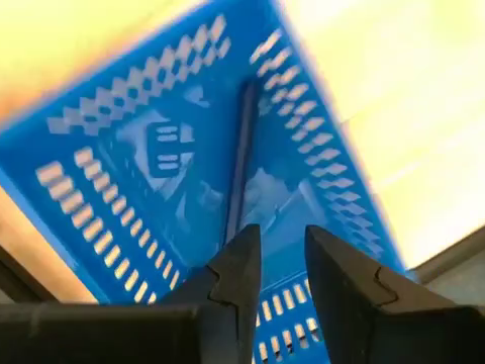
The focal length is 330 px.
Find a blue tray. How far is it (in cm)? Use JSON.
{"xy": [111, 163], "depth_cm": 17.6}
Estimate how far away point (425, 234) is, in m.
0.209
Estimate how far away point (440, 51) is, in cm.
17.7
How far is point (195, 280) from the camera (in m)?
0.069
